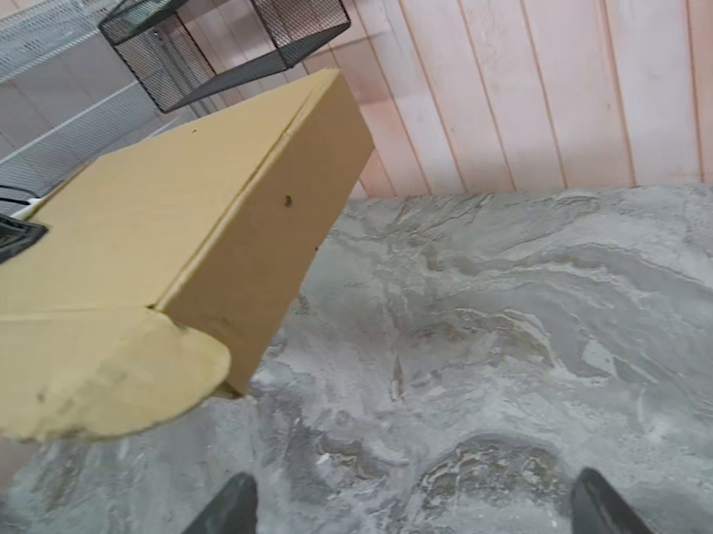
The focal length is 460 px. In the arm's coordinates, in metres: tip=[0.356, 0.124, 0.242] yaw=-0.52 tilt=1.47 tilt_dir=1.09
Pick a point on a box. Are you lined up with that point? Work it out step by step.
Box: at (128, 318)
Going straight down, the gripper lands: below the image
Error right in the image: about -0.096 m
Error up in the image: about 0.069 m
Image right, in the arm's axes = (cos(yaw), sin(yaw)) = (cos(-0.52), sin(-0.52)) = (0.868, -0.497)
Image up, in the arm's axes = (-sin(yaw), cos(yaw)) = (0.497, 0.868)
Move = error right * image right + error up * image up = -0.096 * (0.868, -0.497) + 0.069 * (0.497, 0.868) = (-0.049, 0.108) m
Target = tip + move = (0.356, 0.124) + (-0.049, 0.108) = (0.307, 0.232) m
Distance to move = sqrt((-0.049)^2 + 0.108^2) = 0.119 m
Lined up (within 0.02 m)? 0.119 >= 0.02, so no
